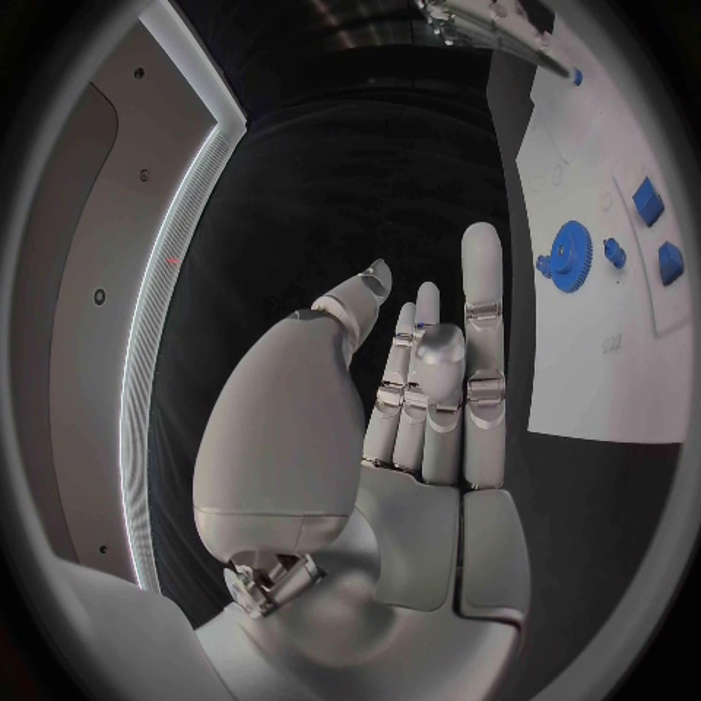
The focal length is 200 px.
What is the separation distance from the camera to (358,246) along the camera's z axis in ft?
1.882

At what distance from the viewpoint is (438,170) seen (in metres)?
0.524

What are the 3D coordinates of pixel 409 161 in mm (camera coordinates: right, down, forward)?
(196, -535, 561)

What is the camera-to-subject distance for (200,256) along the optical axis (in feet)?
2.897

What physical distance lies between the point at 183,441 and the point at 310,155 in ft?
3.953

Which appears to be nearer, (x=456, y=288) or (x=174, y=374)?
(x=456, y=288)

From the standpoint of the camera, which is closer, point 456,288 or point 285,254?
point 456,288

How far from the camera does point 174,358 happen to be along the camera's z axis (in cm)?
82.0

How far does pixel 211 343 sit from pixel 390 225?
78.5 cm

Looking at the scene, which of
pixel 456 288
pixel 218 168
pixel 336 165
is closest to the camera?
pixel 456 288

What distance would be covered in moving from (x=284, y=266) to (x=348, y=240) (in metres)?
0.239

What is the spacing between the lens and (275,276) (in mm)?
657

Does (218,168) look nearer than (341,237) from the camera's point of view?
No

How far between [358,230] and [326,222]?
0.125 m

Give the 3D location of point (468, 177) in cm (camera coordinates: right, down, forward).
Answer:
(37.1, -45.4, 48.9)

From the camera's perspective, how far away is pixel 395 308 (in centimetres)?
52.4

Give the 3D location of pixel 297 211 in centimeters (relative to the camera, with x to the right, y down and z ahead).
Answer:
(-21.6, -43.4, 67.7)

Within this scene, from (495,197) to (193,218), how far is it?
67.57 inches

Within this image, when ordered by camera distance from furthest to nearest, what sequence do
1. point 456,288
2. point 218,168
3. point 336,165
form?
point 218,168
point 336,165
point 456,288

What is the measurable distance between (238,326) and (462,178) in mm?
884

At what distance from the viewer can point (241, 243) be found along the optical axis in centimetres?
75.8

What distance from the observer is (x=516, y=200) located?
0.255 metres

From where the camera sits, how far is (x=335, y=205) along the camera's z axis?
2.049 ft
